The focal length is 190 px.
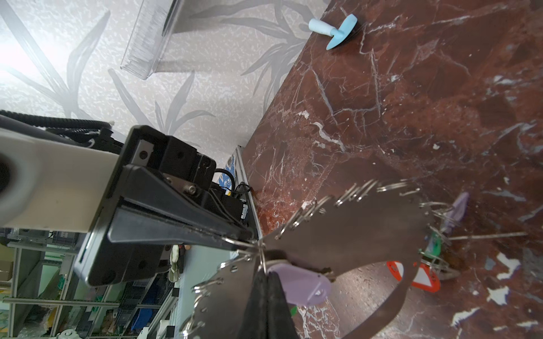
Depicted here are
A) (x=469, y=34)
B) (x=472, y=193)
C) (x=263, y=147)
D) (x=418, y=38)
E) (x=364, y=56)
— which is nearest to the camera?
(x=472, y=193)

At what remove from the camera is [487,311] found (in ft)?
0.461

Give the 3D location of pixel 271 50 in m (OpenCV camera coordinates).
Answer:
(0.024, -0.368, 0.620)

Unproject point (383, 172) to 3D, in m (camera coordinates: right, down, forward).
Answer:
(0.150, 0.002, 0.240)

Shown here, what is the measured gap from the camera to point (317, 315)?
0.807 feet

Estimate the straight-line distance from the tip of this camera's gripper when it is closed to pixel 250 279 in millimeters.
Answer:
12

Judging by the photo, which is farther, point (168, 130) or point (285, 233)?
point (168, 130)

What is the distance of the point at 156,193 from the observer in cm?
11.3

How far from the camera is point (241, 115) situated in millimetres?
705

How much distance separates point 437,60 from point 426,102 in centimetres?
5.3

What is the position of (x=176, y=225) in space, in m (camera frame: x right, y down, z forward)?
(-0.049, 0.028, 0.107)

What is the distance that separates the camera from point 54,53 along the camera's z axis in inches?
19.95

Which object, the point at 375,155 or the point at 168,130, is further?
the point at 168,130

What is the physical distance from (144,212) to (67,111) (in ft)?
2.378

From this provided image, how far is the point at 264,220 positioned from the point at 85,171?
1.124ft

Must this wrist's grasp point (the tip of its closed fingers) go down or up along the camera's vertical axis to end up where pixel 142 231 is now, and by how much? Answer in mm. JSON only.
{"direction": "up", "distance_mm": 18}

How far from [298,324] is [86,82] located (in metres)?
0.768

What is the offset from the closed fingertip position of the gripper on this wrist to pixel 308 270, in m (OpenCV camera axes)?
(0.026, 0.003, 0.016)

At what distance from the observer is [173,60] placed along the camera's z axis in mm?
575

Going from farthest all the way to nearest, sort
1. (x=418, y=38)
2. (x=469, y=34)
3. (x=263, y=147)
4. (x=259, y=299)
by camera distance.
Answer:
(x=263, y=147)
(x=418, y=38)
(x=469, y=34)
(x=259, y=299)

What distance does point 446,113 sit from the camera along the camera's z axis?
206 mm

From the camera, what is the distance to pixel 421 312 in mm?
169

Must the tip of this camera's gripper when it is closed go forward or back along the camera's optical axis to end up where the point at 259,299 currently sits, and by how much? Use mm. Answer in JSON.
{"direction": "back", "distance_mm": 22}

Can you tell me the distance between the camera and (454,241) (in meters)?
0.167

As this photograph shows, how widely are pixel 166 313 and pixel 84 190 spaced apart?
2.757 feet

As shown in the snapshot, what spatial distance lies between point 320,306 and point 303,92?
0.417 m

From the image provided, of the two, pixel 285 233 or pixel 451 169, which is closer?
pixel 285 233
